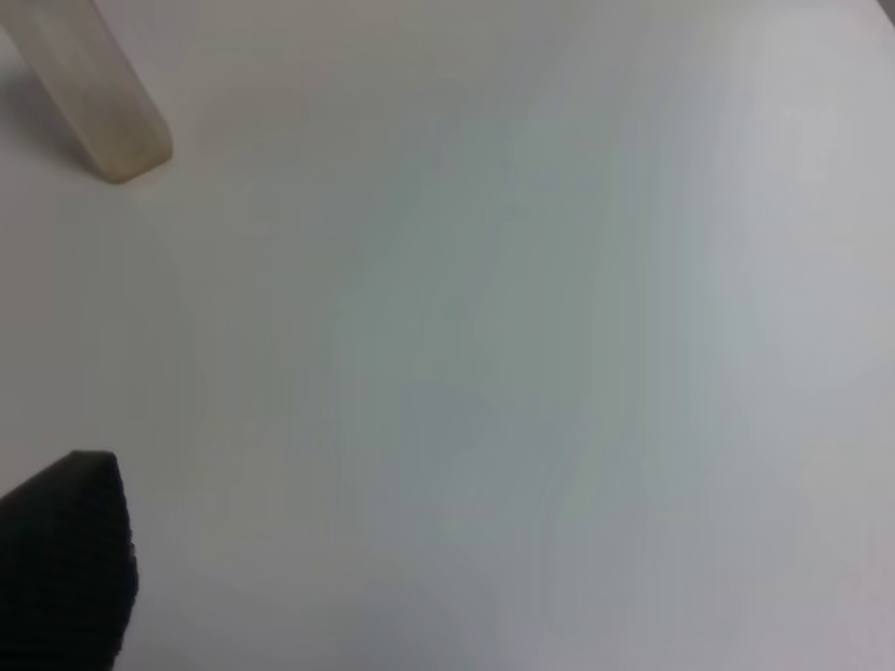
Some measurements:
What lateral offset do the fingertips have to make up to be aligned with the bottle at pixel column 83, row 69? left by 203 millimetres
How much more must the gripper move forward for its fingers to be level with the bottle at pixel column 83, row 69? 400 millimetres
